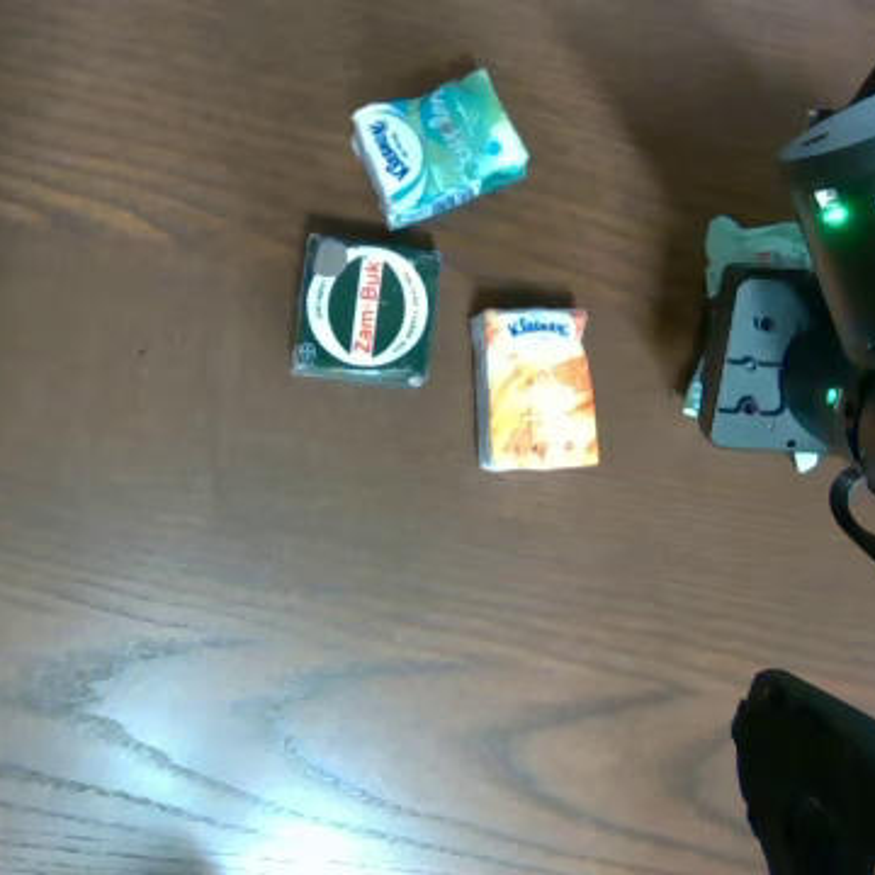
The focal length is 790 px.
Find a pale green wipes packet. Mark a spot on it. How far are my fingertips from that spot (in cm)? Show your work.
Where the fingertips would meet: pixel (341, 718), depth ~ 9.5 cm
Pale green wipes packet: pixel (436, 144), depth ~ 35.7 cm
Forward = object depth - fingertip depth = 35.7 - 9.5 = 26.2 cm
Right of the fingertips ~ 4.0 cm
Down from the fingertips ~ -16.7 cm
Distance = sqrt(forward**2 + right**2 + down**2) = sqrt(26.2**2 + 4.0**2 + (-16.7)**2) = 31.3 cm
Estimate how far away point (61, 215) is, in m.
0.374
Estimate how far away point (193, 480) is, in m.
0.372
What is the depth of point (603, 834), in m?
0.379
